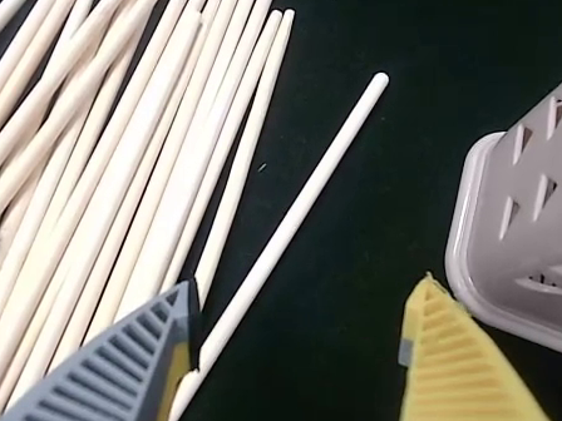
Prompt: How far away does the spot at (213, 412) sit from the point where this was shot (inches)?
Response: approx. 6.5 inches

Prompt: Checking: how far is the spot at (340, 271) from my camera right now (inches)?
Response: approx. 7.4 inches

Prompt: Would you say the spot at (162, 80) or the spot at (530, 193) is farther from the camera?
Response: the spot at (162, 80)

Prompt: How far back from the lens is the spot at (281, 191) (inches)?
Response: approx. 7.6 inches

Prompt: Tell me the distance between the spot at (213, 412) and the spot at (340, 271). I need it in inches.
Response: approx. 2.3 inches

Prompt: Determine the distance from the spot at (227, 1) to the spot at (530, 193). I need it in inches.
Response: approx. 4.8 inches

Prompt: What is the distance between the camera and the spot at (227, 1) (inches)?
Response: approx. 8.3 inches

